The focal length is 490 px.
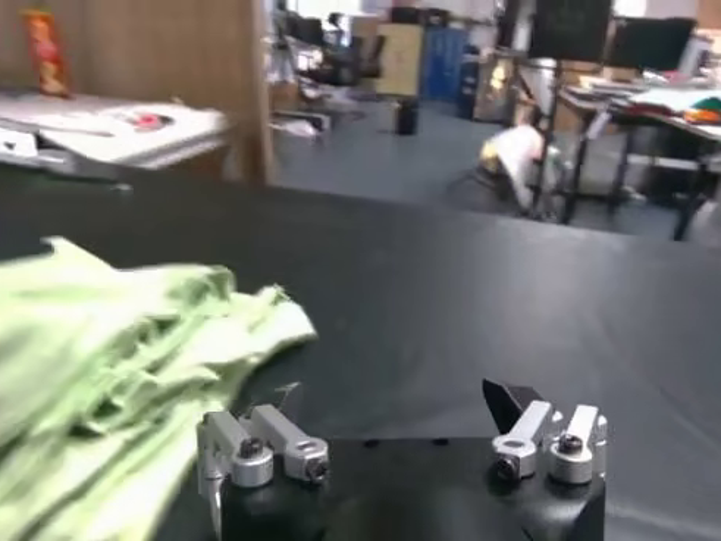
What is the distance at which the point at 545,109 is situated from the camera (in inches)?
139.87

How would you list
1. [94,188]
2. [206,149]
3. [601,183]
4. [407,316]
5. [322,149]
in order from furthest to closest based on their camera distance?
[322,149], [601,183], [206,149], [94,188], [407,316]

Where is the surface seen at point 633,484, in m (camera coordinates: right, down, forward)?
(0.148, 0.116, 0.254)

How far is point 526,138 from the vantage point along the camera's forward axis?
3213mm

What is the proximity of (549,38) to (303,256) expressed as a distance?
194.5 cm

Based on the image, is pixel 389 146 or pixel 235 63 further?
pixel 389 146

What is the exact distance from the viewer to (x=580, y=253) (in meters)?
0.520

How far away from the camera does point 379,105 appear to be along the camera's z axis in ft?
21.756

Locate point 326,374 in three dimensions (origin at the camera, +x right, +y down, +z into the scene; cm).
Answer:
(-2.3, 7.1, 33.0)

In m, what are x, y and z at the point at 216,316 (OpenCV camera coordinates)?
(-0.097, 0.031, 0.328)

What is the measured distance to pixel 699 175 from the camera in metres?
1.992

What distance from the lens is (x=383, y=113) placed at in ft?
20.132

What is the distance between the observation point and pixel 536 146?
10.570ft

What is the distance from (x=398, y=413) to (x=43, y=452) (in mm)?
186

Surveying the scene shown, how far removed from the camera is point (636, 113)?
1.686 meters

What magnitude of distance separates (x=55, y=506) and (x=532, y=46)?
2273mm

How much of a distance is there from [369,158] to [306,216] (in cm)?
372.1

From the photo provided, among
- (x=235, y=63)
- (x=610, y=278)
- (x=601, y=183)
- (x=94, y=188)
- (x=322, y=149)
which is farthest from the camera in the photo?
(x=322, y=149)

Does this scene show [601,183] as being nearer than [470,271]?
No

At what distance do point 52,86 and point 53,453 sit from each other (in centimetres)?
146.3

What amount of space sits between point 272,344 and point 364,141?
15.244 ft

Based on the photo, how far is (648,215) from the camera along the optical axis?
3.121 meters

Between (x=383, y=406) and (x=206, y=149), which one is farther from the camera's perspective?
(x=206, y=149)
